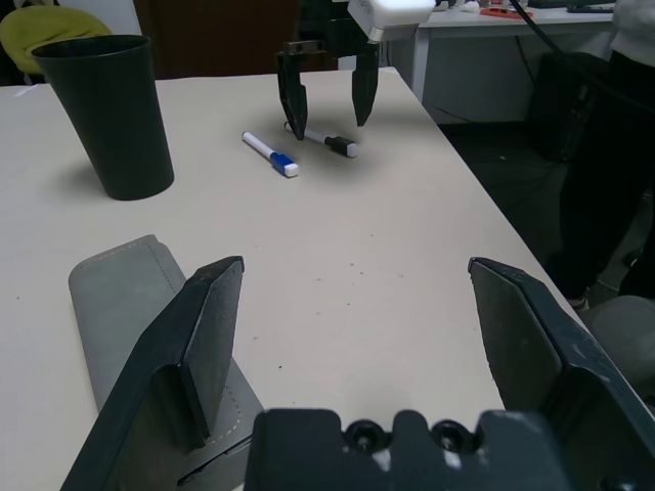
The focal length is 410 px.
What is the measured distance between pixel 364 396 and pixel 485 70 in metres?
2.19

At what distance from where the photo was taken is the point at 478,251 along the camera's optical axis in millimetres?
273

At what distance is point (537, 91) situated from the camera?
2.01m

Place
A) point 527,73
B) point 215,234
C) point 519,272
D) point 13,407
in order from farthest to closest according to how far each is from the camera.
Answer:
1. point 527,73
2. point 215,234
3. point 13,407
4. point 519,272

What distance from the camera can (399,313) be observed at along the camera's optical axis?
0.757 feet

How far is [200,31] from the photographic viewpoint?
5.401 ft

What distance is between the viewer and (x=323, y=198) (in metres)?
0.34

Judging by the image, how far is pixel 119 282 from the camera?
0.22m

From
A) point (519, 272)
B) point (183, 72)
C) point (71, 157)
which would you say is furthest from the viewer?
point (183, 72)

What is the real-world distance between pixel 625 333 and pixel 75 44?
53.8 centimetres

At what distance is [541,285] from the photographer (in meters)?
0.10

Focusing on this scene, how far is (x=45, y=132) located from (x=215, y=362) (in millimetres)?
527

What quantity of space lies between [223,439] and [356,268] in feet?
0.46

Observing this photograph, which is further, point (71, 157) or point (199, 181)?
point (71, 157)

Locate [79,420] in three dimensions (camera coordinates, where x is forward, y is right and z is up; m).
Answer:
(0.185, -0.115, -0.080)

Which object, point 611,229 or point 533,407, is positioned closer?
point 533,407

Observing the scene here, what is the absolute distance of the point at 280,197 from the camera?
340mm

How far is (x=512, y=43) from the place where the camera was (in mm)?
1931

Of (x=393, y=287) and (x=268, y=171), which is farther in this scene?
(x=268, y=171)

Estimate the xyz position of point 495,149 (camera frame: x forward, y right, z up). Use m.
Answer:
(2.041, 0.857, 0.500)

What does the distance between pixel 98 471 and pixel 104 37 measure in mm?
374

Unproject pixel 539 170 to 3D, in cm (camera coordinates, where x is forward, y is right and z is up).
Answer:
(185.2, 98.4, 36.0)
